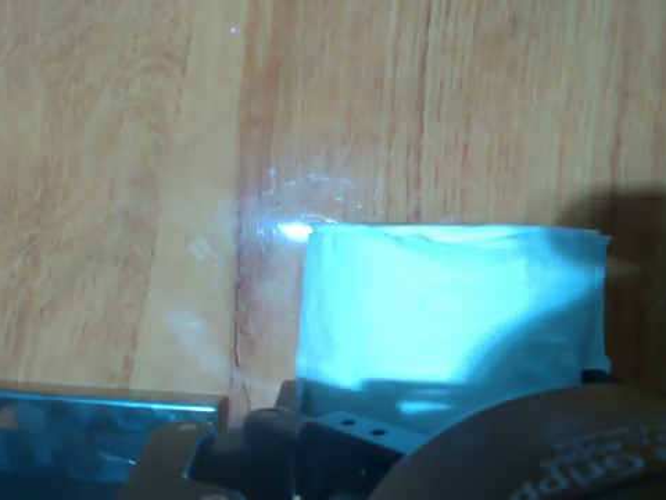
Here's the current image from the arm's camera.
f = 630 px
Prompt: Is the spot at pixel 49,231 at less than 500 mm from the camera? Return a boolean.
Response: true

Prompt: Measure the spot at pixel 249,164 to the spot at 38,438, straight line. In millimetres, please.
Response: 152 mm

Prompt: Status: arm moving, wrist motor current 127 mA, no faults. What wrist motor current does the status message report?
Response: 127 mA

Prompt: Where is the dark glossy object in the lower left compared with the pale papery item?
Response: The dark glossy object is to the left of the pale papery item.

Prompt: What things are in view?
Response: Wooden surface, pale blue-white papery item, dark glossy object, gripper

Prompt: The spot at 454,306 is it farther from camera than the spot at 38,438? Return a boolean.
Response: false

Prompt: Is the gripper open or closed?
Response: Open, around a pale item

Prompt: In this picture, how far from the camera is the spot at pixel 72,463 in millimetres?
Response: 275 mm

